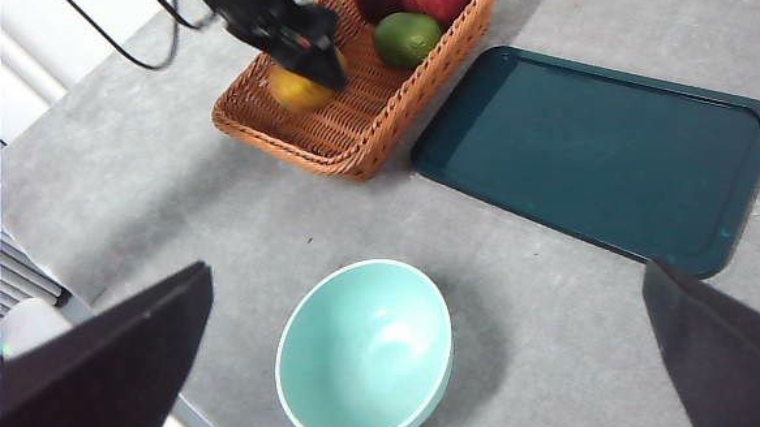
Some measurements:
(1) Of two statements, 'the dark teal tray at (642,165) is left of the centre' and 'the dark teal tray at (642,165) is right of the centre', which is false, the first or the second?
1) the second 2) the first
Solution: 2)
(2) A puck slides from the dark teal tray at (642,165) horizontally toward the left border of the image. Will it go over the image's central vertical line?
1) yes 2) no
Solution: 1)
